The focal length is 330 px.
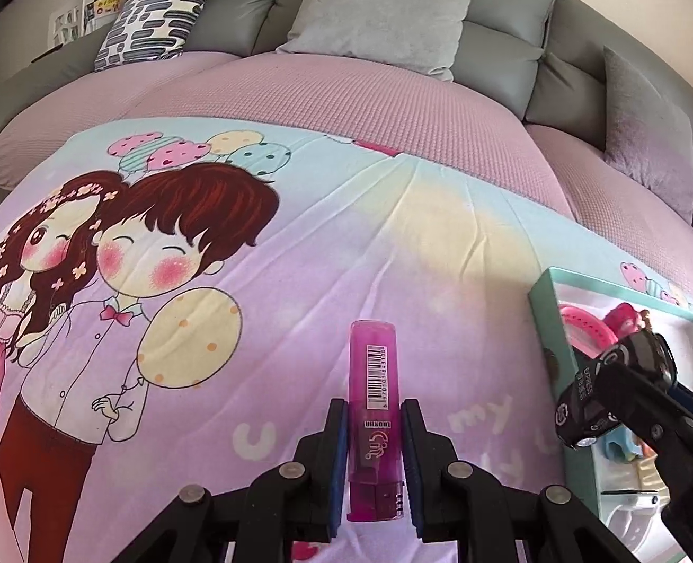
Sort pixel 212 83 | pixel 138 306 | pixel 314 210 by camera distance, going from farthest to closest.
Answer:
1. pixel 212 83
2. pixel 314 210
3. pixel 138 306

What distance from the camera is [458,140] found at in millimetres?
394

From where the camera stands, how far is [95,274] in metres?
0.178

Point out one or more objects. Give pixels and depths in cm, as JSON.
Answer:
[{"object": "pink lighter", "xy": [374, 416], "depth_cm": 11.0}, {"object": "cartoon bedsheet", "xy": [318, 257], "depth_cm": 20.7}]

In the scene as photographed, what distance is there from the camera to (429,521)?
5.8 centimetres

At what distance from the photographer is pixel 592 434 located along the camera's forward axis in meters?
0.104

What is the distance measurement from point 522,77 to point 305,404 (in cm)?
94.7

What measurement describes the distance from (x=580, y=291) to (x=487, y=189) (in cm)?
14.5

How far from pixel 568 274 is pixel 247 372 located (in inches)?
8.81

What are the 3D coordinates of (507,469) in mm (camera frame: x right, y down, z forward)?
(85, 98, 136)

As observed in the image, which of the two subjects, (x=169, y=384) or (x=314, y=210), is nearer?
(x=169, y=384)

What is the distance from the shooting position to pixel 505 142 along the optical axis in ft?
1.426

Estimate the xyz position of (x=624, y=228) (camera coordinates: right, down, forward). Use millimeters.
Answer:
(434, -104, 372)

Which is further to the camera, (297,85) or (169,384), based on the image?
(297,85)

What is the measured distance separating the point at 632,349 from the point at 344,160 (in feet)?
0.884

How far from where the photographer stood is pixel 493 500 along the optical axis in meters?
0.058

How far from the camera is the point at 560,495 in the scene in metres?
0.053

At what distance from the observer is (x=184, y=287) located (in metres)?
0.182
